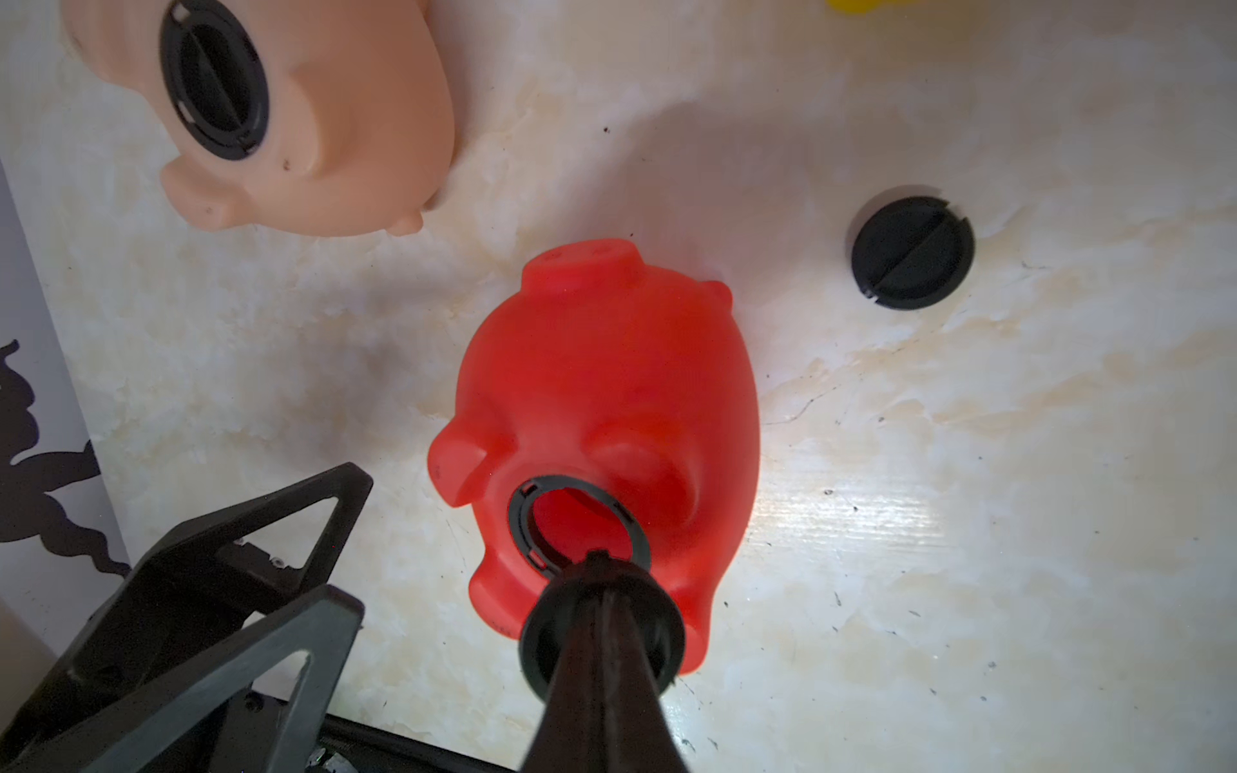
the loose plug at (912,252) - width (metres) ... 0.038
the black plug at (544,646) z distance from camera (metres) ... 0.090
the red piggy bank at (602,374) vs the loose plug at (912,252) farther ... loose plug
